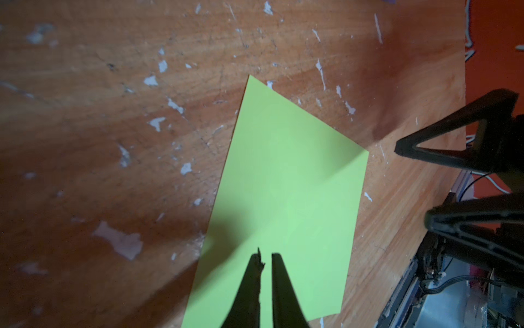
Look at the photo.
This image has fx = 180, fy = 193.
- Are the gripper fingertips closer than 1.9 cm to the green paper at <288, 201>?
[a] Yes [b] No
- b
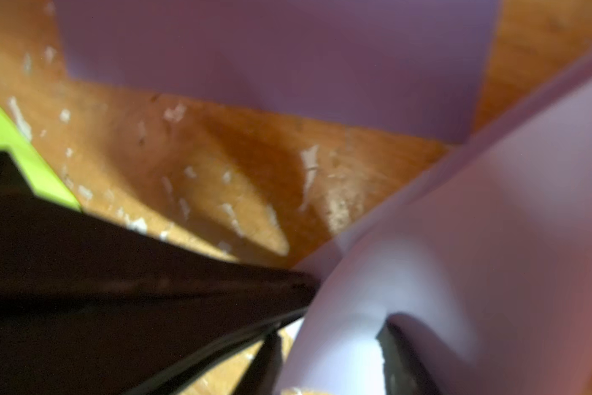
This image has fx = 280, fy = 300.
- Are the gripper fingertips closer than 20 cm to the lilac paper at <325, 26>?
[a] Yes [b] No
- a
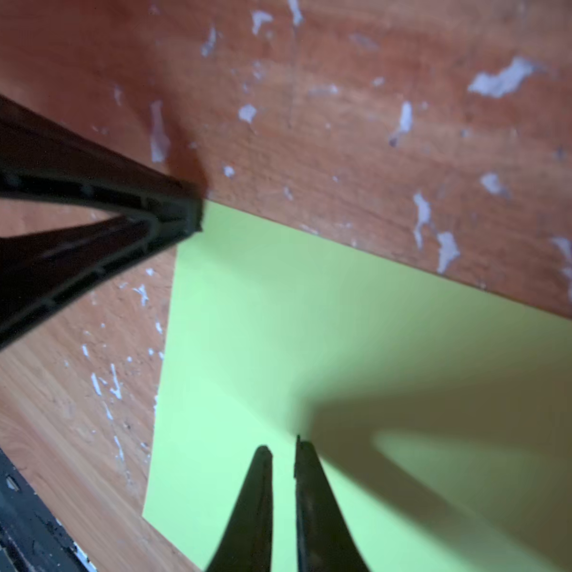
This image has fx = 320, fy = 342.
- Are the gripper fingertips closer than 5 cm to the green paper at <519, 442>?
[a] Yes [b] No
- b
